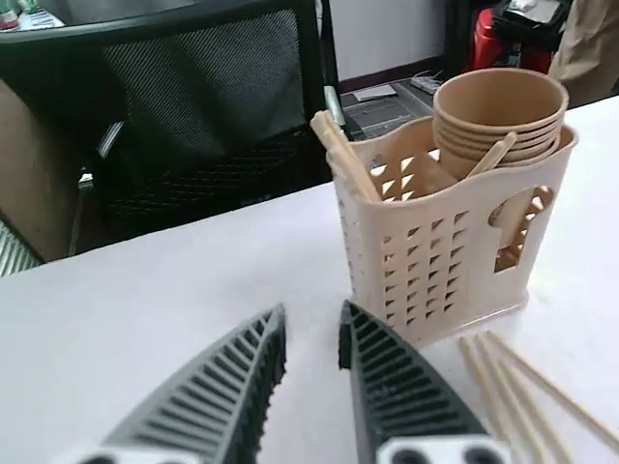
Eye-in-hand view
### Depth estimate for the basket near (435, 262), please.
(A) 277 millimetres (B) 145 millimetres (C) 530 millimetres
(A) 277 millimetres

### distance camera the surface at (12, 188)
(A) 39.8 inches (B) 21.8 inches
(A) 39.8 inches

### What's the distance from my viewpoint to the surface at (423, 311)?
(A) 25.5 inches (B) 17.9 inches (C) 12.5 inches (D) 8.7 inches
(C) 12.5 inches

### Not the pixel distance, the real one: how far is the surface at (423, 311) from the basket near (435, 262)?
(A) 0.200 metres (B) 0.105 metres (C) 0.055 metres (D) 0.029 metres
(C) 0.055 metres

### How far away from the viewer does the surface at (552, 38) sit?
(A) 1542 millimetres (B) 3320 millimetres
(A) 1542 millimetres

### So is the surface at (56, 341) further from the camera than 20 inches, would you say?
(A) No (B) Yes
(A) No

